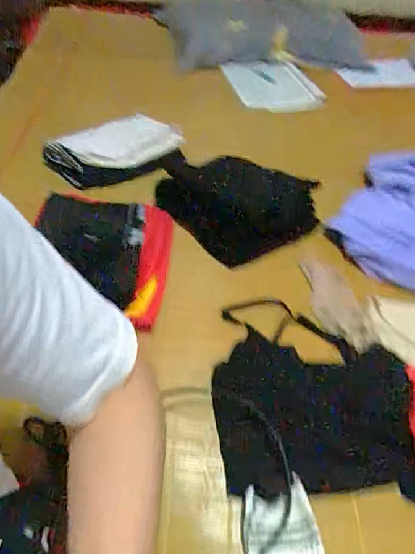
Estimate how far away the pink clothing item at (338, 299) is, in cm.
67.6
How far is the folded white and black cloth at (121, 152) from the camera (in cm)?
89.8
